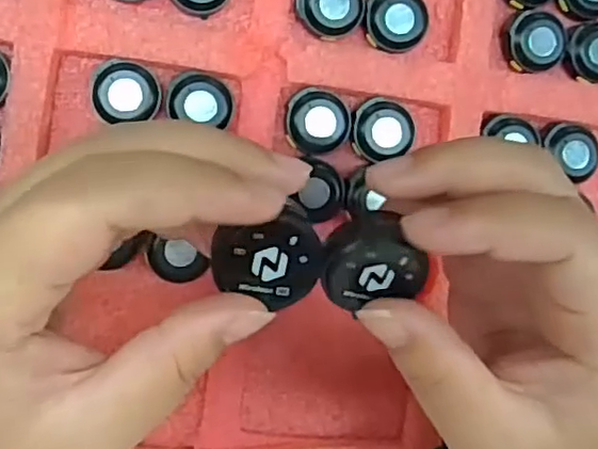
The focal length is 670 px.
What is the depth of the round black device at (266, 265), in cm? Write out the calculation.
Edges: (210, 258), (322, 258)
Physical size ~ 3.0 cm
Size in pixels = 322 - 210 = 112 px
Depth = focal length * physical size / size in pixels = 670 * 3.0 / 112 = 17.9 cm
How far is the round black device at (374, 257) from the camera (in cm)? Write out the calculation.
Edges: (322, 265), (429, 265)
Physical size ~ 3.0 cm
Size in pixels = 429 - 322 = 107 px
Depth = focal length * physical size / size in pixels = 670 * 3.0 / 107 = 18.8 cm
